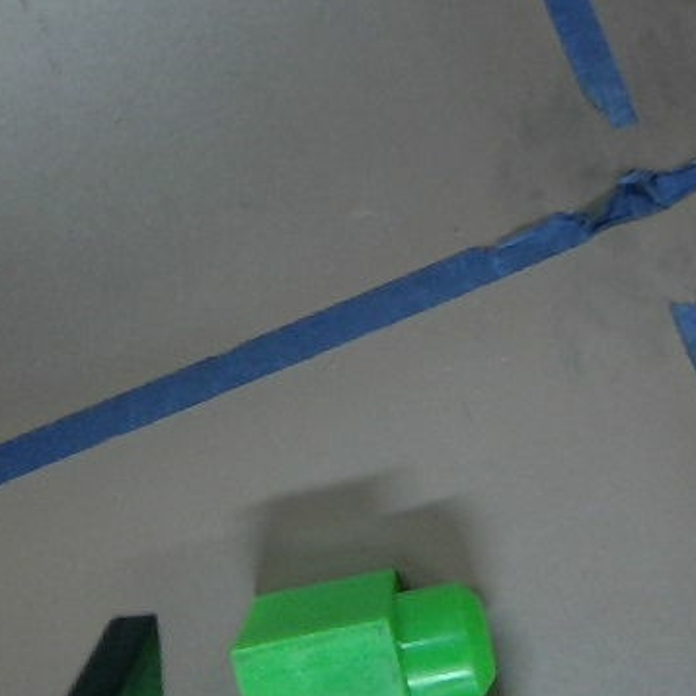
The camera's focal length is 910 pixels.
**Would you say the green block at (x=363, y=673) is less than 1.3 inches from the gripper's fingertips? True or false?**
false

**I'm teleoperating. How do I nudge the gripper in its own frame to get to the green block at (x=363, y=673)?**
0.5 inches left, 1.2 inches down, 1.6 inches forward

